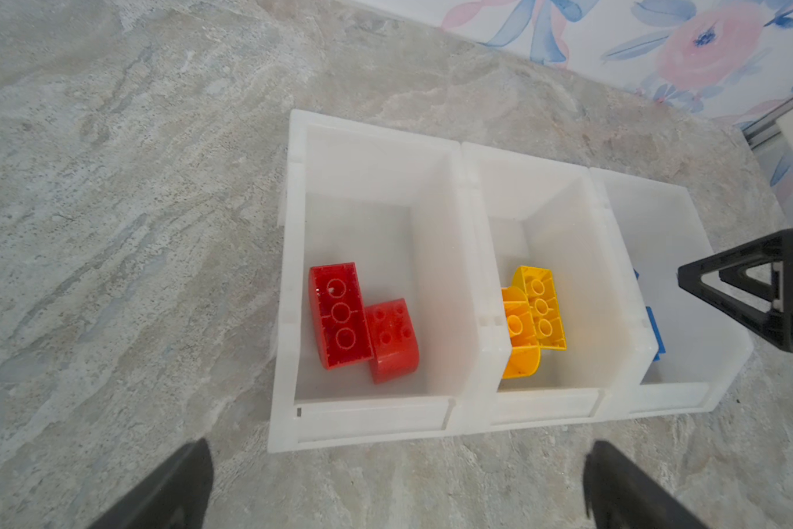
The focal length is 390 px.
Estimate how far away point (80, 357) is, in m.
0.222
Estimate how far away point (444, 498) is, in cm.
25.9
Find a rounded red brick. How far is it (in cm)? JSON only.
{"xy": [392, 341], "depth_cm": 26.6}
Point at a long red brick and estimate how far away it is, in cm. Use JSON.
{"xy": [341, 316], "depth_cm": 26.7}
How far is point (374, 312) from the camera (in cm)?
26.7
